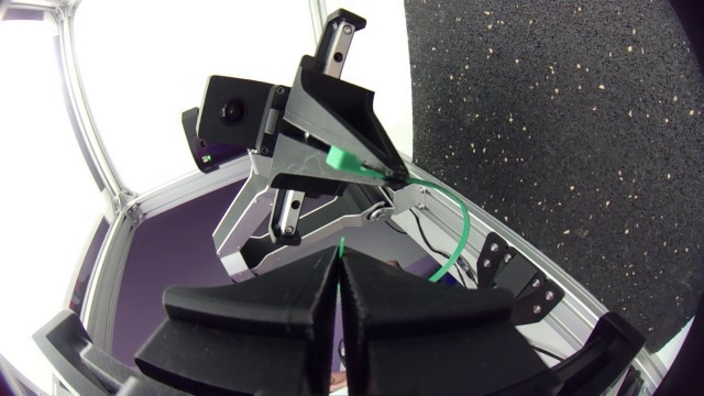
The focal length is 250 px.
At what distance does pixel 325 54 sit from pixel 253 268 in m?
0.371

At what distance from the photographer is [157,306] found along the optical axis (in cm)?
113.7

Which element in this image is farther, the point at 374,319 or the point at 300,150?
the point at 300,150

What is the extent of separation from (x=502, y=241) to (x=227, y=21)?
2.591ft

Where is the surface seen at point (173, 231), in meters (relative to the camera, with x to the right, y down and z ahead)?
(-1.325, 0.363, 1.625)

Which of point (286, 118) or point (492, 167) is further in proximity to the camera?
point (492, 167)

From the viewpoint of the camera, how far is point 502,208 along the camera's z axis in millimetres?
317

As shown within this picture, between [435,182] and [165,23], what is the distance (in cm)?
77.6

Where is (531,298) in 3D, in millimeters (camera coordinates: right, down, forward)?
(273, 163, 254)

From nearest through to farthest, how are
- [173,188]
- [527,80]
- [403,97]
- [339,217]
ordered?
[527,80], [339,217], [403,97], [173,188]

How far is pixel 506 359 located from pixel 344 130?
89 mm

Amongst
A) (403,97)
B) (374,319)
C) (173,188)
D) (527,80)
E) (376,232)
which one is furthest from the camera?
(376,232)

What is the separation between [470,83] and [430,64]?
0.267ft

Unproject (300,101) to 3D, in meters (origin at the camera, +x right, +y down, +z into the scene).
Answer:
(-0.020, -0.042, 0.118)

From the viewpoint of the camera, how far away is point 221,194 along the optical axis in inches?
82.16

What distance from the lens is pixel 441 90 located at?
0.349m

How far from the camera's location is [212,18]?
0.499 m

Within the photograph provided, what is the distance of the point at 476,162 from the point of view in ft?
1.109

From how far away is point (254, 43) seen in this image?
59.0cm

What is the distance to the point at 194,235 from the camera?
1.641 m

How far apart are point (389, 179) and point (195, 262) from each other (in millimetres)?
1779

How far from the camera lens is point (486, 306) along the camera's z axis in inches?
1.46

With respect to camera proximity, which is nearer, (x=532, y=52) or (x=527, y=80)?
(x=532, y=52)
